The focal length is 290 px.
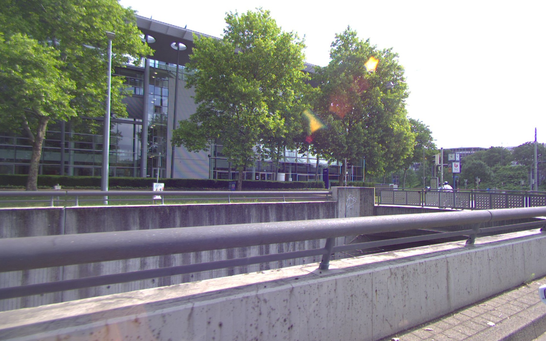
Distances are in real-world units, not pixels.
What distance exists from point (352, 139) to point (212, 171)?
2405 cm

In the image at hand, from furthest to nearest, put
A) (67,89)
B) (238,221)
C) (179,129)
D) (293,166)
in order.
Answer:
(293,166), (179,129), (67,89), (238,221)

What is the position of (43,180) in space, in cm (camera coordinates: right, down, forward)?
(-1999, 88, 2507)

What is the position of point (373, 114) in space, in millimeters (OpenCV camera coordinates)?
(10149, -5416, 28922)

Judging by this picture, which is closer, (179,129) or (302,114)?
(302,114)

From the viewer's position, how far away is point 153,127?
131ft

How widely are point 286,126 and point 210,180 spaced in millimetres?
13639

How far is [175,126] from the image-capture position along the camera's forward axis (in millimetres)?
41443

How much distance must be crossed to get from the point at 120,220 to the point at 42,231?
1.79 metres

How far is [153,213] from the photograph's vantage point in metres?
8.72

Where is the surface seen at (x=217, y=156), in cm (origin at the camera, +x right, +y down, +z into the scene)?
(-932, -223, 4830)

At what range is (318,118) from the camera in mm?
24917

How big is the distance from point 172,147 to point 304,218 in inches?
1476

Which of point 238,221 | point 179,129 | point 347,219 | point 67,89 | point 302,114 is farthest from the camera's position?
point 179,129

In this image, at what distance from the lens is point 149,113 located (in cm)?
4128

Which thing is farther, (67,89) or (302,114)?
(302,114)

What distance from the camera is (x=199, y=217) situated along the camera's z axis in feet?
30.9

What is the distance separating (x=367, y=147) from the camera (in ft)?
88.5

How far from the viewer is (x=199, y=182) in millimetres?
31501

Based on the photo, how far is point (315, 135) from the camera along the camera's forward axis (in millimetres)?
28774

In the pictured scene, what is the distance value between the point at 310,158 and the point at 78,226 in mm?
49537

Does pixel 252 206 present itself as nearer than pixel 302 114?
Yes

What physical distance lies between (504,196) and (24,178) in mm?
32853
